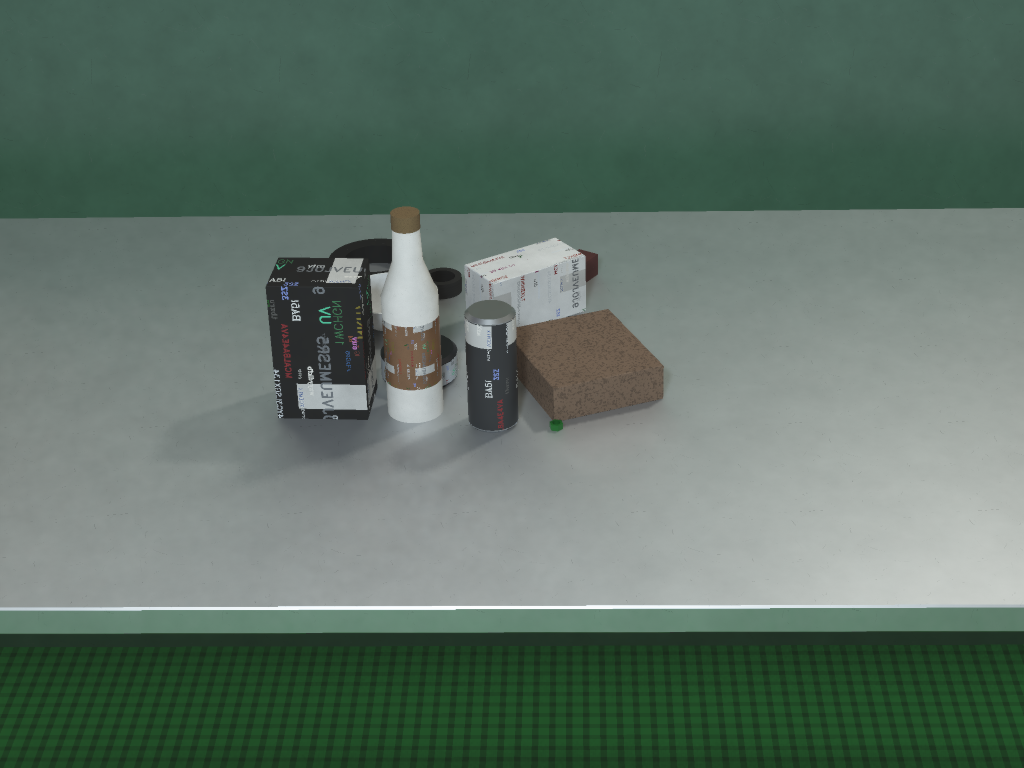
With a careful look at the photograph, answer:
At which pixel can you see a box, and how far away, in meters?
(322, 338), 1.992 meters

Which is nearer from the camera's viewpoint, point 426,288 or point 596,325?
point 426,288

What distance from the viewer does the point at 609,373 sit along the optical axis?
2027 millimetres

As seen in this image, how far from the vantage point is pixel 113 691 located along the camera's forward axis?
9.725 ft

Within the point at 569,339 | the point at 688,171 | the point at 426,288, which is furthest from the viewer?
the point at 688,171

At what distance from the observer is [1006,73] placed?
2.556 m

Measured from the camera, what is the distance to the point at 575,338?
209.9 centimetres

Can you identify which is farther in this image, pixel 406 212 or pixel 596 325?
pixel 596 325

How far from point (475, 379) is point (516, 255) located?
28.3 cm

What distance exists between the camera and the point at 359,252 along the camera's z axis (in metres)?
2.362

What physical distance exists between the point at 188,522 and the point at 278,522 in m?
0.089

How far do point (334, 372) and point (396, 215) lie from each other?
18.9 centimetres

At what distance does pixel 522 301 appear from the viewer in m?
2.188

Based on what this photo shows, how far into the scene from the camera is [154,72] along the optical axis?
2588mm

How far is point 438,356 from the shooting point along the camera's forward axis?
6.596 feet

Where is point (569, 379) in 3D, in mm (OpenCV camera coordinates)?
(61, -5, 2018)

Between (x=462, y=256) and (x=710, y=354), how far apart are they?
39.4cm

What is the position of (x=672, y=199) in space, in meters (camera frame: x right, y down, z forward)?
(0.224, -0.257, 2.659)
